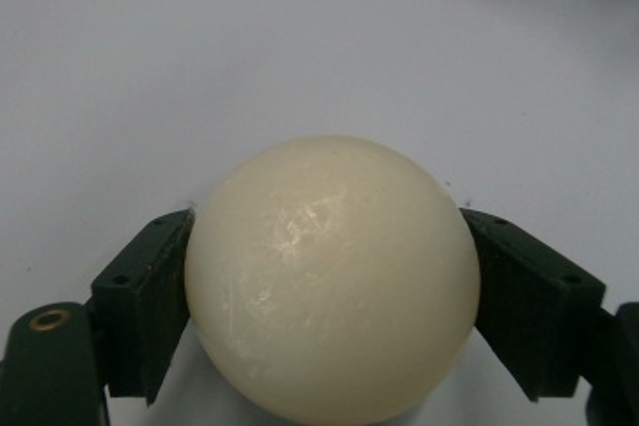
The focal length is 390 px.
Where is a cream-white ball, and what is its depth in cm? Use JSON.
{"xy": [332, 276], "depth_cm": 6.8}
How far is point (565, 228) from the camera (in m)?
0.124
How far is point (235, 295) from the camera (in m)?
0.070
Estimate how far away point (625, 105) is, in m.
0.146
